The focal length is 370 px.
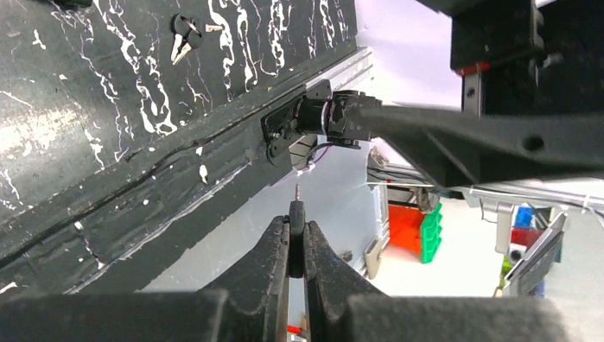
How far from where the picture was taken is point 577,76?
0.583 ft

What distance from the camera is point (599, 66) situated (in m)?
0.171

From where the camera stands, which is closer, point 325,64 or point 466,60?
point 466,60

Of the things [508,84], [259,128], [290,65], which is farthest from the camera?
[290,65]

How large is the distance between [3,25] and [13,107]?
6.6 centimetres

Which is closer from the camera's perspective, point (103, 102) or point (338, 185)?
point (103, 102)

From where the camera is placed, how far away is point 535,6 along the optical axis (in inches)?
7.92

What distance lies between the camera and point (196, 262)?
51.4cm

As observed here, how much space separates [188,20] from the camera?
1.440 feet

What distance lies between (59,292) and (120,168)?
5.45 inches

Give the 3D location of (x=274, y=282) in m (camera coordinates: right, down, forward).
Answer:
(-0.006, 0.025, 0.082)

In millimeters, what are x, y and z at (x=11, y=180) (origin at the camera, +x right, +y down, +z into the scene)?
(-255, 9, 324)

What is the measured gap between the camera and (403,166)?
917 millimetres

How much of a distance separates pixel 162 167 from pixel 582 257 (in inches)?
109.13

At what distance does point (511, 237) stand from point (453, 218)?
2.273m

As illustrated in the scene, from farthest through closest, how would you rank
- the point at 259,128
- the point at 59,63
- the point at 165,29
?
1. the point at 259,128
2. the point at 165,29
3. the point at 59,63

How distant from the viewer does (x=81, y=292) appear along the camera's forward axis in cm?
38.5

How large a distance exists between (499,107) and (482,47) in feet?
0.121

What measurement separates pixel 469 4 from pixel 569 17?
5.4cm

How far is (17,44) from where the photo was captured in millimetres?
314

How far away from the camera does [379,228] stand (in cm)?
106.8

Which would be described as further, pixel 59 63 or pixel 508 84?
pixel 59 63

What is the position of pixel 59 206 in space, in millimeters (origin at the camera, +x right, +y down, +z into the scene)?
(-237, 35, 360)
